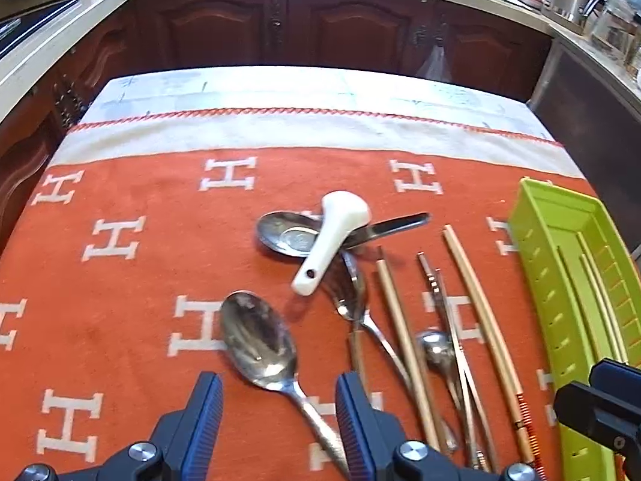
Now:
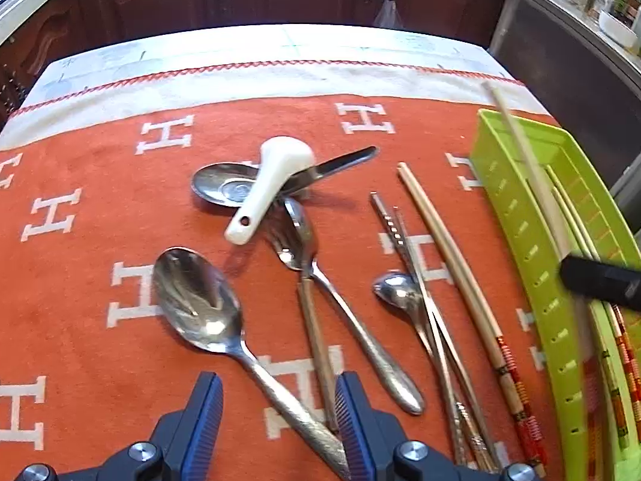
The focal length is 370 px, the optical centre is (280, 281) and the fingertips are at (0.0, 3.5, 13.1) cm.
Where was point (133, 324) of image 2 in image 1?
[194, 356]
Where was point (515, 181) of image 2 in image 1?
[547, 249]
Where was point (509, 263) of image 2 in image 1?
[535, 327]
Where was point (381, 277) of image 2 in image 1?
[421, 333]
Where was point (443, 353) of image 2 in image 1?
[469, 406]
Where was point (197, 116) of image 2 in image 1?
[260, 159]
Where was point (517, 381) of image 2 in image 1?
[531, 435]
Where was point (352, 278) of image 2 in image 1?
[397, 331]
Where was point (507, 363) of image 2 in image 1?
[524, 418]
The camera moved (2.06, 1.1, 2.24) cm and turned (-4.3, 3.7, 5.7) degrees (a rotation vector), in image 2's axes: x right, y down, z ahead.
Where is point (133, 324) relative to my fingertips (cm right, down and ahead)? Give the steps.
In image 1: (194, 356)
Lens distortion: too large to triangulate
Depth by eye ≈ 20.3 cm
Right of the camera ≈ -8.6 cm
Down from the camera ≈ 2.5 cm
Offset = (right, down, depth) − fingertips = (-8.6, 2.5, 20.3) − (0.0, 3.5, 13.1) = (-8.6, -1.0, 7.2) cm
Between the fingers? no
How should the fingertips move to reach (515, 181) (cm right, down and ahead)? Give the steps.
In image 1: (547, 249)
Lens distortion: too large to triangulate
Depth by eye ≈ 21.9 cm
Right of the camera ≈ 16.8 cm
Down from the camera ≈ -7.1 cm
Offset = (right, down, depth) − fingertips = (16.8, -7.1, 21.9) − (0.0, 3.5, 13.1) = (16.8, -10.6, 8.8) cm
Between the fingers? no
